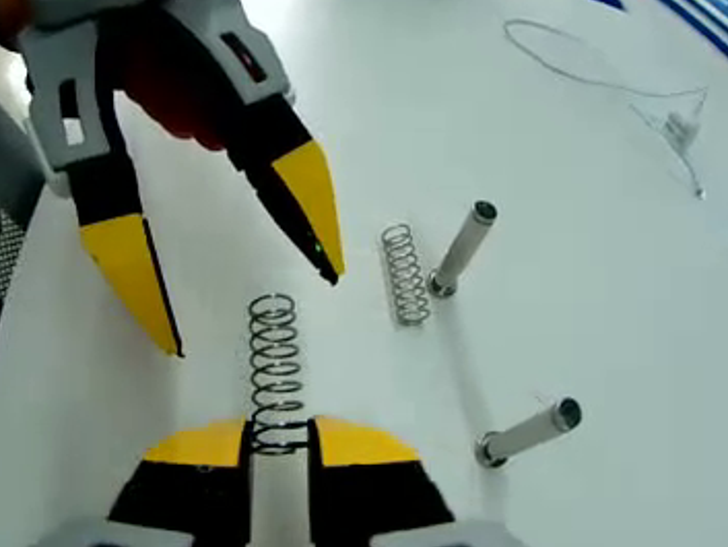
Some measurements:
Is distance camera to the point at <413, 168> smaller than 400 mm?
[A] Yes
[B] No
[A] Yes

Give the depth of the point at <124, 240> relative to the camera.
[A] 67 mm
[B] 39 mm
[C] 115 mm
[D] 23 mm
[C] 115 mm

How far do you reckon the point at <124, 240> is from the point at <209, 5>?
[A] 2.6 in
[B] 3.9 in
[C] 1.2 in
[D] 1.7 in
[B] 3.9 in

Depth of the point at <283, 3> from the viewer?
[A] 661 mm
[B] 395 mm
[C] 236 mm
[B] 395 mm

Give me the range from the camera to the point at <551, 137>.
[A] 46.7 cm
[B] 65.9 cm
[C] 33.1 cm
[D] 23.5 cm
[C] 33.1 cm

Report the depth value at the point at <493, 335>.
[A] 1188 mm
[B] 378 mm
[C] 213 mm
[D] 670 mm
[C] 213 mm

